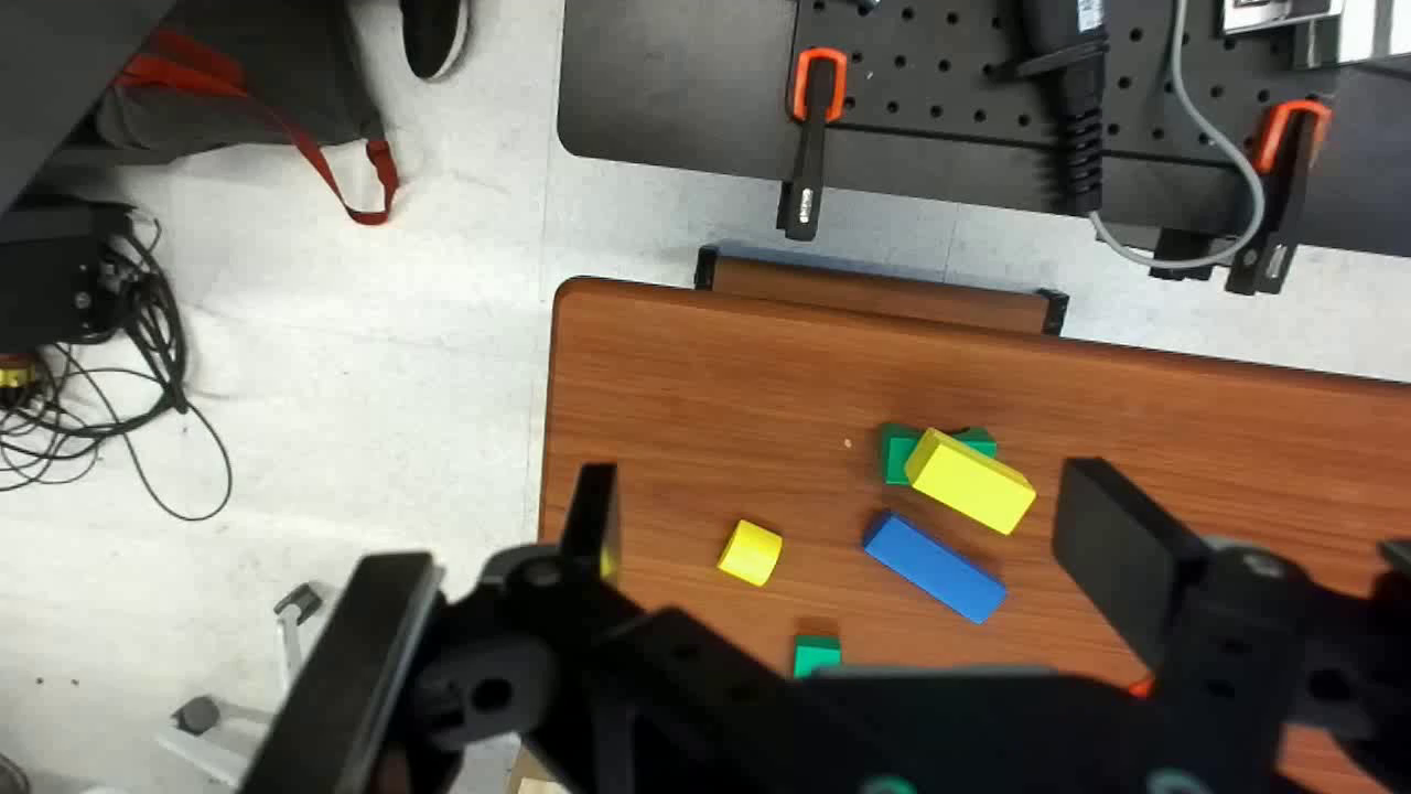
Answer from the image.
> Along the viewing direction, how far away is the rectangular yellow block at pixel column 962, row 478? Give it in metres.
The rectangular yellow block at pixel column 962, row 478 sits about 0.448 metres away.
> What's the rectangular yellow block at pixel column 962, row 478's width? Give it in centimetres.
Approximately 3.4 centimetres.
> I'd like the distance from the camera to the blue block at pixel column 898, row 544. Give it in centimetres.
That's 52.2 centimetres.
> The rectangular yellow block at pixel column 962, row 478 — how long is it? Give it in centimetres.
Probably 6.8 centimetres.
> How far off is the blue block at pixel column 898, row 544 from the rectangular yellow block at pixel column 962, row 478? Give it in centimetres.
It comes to 9.0 centimetres.
